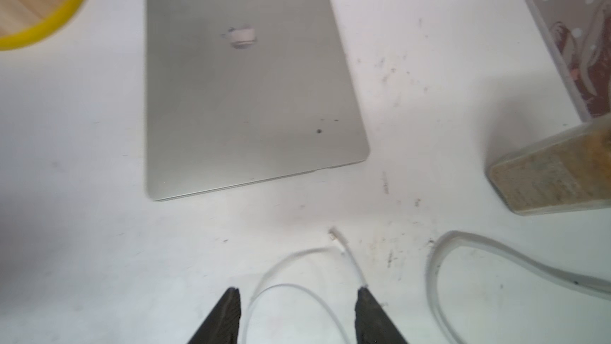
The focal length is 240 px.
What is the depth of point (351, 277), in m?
0.209
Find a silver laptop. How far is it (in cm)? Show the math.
Location: (249, 83)
Opposite edges: (146, 77), (351, 76)
Size in the image = sqrt((351 - 146)**2 + (77 - 76)**2) = 205 px
True size ~ 21.7 cm
Depth = focal length * true size / size in the image = 240 * 21.7 / 205 = 25.4 cm
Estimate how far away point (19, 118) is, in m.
0.248
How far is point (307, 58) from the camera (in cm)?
25.6
